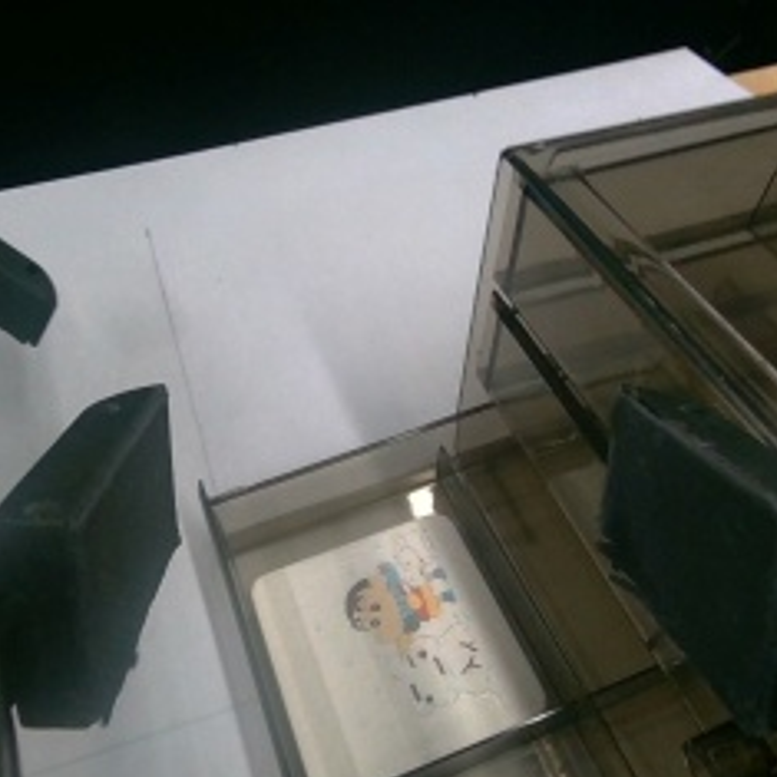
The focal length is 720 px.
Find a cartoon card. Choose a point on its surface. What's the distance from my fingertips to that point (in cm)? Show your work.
Where the fingertips would meet: pixel (383, 438), depth ~ 11.2 cm
Cartoon card: pixel (401, 669), depth ~ 17.3 cm
Ahead = object depth - fingertip depth = 17.3 - 11.2 = 6.1 cm
Right of the fingertips ~ 0.9 cm
Down from the fingertips ~ 5.9 cm
Straight-line distance = sqrt(ahead**2 + right**2 + down**2) = sqrt(6.1**2 + 0.9**2 + 5.9**2) = 8.5 cm
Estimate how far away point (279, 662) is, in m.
0.175
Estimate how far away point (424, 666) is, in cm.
17.3
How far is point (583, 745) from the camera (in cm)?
16.2
